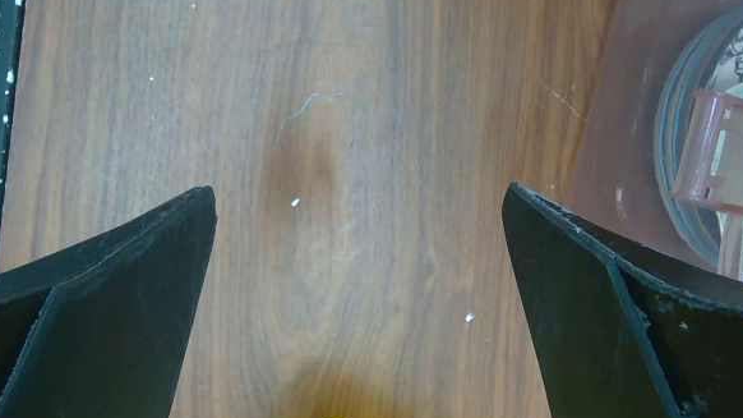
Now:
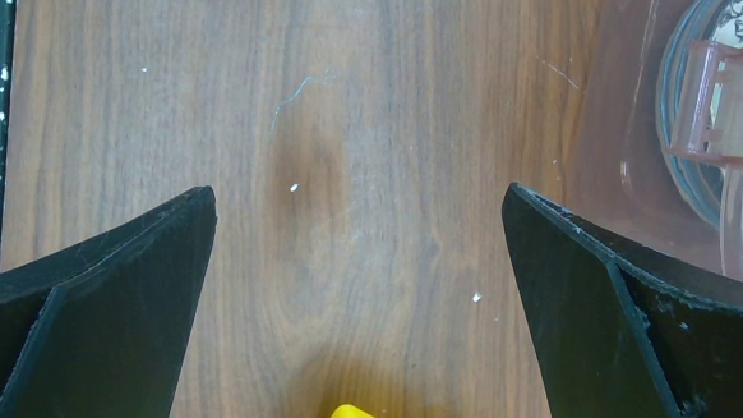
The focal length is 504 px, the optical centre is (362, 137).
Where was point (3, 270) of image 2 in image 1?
[0, 271]
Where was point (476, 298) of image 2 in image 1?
[469, 318]
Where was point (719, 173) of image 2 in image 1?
[716, 218]
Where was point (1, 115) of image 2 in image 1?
[5, 118]
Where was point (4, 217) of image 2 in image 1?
[3, 221]
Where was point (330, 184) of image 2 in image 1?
[331, 201]
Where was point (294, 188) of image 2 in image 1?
[295, 203]
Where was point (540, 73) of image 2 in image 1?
[543, 99]
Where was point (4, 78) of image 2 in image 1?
[9, 81]
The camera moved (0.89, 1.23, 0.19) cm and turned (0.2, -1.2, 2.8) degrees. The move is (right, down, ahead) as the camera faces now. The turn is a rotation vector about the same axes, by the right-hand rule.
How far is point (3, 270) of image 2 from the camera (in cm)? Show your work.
Same point in image 1: (0, 271)
Lens distortion: small
Corrected for the turn = (0, 271) rotated by (-0.2, 1.2, -2.8) degrees = (22, 288)
Parallax in x = 22 - 3 = 19 px
Pixels from centre = 22 - 362 = -340 px
Depth = (focal length * move right - pixels from centre * move ahead) / parallax = (504 * 0.89 - (-340) * 0.19) / 19 = (448.56 - (-64.6)) / 19 = 513.16 / 19 = 27.0 cm
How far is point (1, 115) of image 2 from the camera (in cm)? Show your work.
Same point in image 1: (5, 118)
Lens distortion: small
Corrected for the turn = (5, 118) rotated by (-0.2, 1.2, -2.8) degrees = (20, 137)
Parallax in y = 137 - 115 = 22 px
Pixels from centre = 137 - 137 = 0 px
Depth = (focal length * move down - pixels from centre * move ahead) / parallax = (504 * 1.23 - 0 * 0.19) / 22 = (619.92 - 0) / 22 = 619.92 / 22 = 28.2 cm
